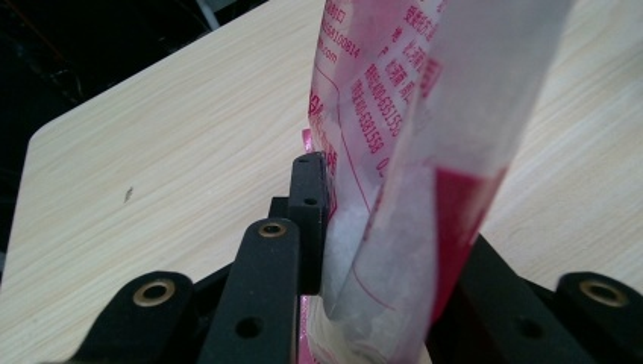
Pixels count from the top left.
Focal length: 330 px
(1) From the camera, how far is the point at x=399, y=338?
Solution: Roughly 6.2 centimeters.
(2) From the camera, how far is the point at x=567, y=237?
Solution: Roughly 16.1 centimeters.
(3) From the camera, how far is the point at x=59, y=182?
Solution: Roughly 31.3 centimeters.
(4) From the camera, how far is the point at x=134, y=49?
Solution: Roughly 145.2 centimeters.
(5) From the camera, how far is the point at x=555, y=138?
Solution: Roughly 19.6 centimeters.
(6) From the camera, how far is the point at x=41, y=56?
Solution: Roughly 136.1 centimeters.
